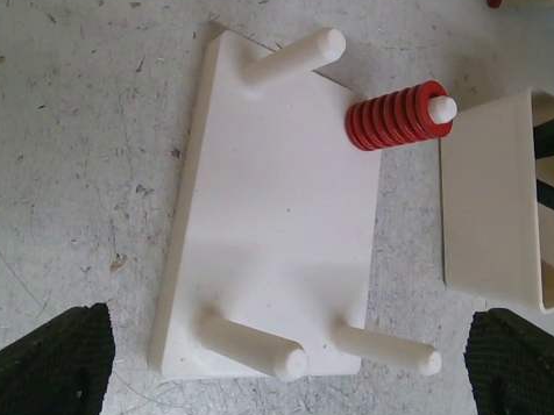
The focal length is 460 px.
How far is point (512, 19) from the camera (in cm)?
44.8
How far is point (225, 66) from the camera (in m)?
0.216
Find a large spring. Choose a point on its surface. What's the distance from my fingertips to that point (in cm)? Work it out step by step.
Where the fingertips would meet: pixel (295, 334), depth ≈ 9.5 cm
Large spring: pixel (416, 114), depth ≈ 22.8 cm
Forward = object depth − fingertip depth = 22.8 − 9.5 = 13.3 cm
Right of the fingertips ≈ 6.1 cm
Down from the fingertips ≈ -6.4 cm
Distance = √(forward² + right² + down²) = √(13.3² + 6.1² + (-6.4)²) = 16.0 cm
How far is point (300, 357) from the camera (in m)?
0.152
